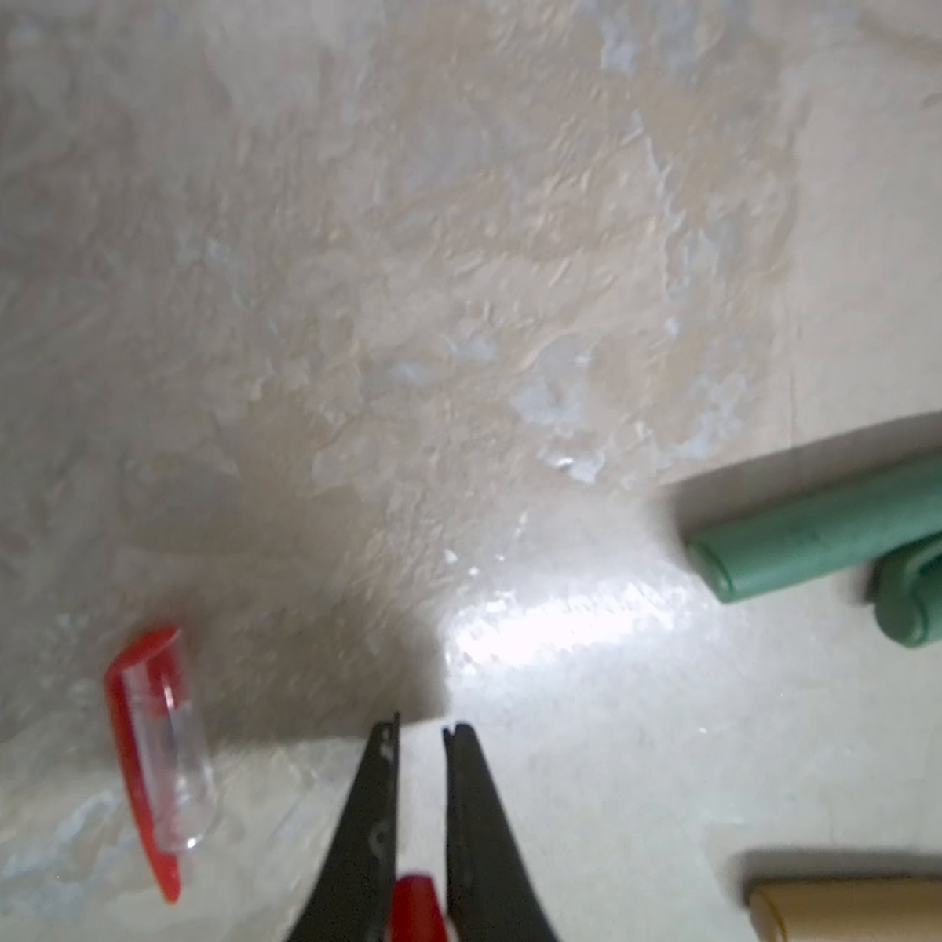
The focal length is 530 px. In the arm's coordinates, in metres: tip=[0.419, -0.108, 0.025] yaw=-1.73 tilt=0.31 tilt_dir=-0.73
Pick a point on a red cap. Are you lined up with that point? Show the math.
Red cap: pixel (418, 904)
Where the gripper would land: (413, 726)
Offset right in the picture ~ -0.007 m
Offset up in the picture ~ 0.012 m (measured parallel to the ground, though from here the point appears below the landing spot)
Picture right, in the arm's axes = (cos(yaw), sin(yaw)) = (cos(-1.73), sin(-1.73)) = (-0.159, -0.987)
Picture up, in the arm's axes = (-sin(yaw), cos(yaw)) = (0.987, -0.159)
Move = offset right * picture right + offset up * picture up = -0.007 * (-0.159, -0.987) + 0.012 * (0.987, -0.159) = (0.013, 0.005) m
Target = tip + move = (0.419, -0.108) + (0.013, 0.005) = (0.432, -0.103) m
Length of the move = sqrt(0.013**2 + 0.005**2) = 0.014 m
Lined up (within 0.02 m)? 0.014 < 0.02, so yes
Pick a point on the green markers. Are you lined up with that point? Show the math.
Green markers: pixel (924, 522)
Where the gripper would land: (413, 726)
Offset right in the picture ~ 0.094 m
Offset up in the picture ~ 0.037 m
Picture right, in the arm's axes = (cos(yaw), sin(yaw)) = (cos(-1.73), sin(-1.73)) = (-0.159, -0.987)
Picture up, in the arm's axes = (-sin(yaw), cos(yaw)) = (0.987, -0.159)
Move = offset right * picture right + offset up * picture up = 0.094 * (-0.159, -0.987) + 0.037 * (0.987, -0.159) = (0.022, -0.099) m
Target = tip + move = (0.419, -0.108) + (0.022, -0.099) = (0.441, -0.207) m
Length of the move = sqrt(0.022**2 + (-0.099)**2) = 0.101 m
Lined up (within 0.02 m)? 0.101 >= 0.02, so no
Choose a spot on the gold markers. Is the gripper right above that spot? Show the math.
Gold markers: pixel (924, 901)
Where the gripper would land: (413, 726)
Offset right in the picture ~ 0.132 m
Offset up in the picture ~ -0.063 m
Picture right, in the arm's axes = (cos(yaw), sin(yaw)) = (cos(-1.73), sin(-1.73)) = (-0.159, -0.987)
Picture up, in the arm's axes = (-sin(yaw), cos(yaw)) = (0.987, -0.159)
Move = offset right * picture right + offset up * picture up = 0.132 * (-0.159, -0.987) + (-0.063) * (0.987, -0.159) = (-0.083, -0.120) m
Target = tip + move = (0.419, -0.108) + (-0.083, -0.120) = (0.336, -0.228) m
Length of the move = sqrt((-0.083)**2 + (-0.120)**2) = 0.146 m
Lined up (within 0.02 m)? 0.146 >= 0.02, so no
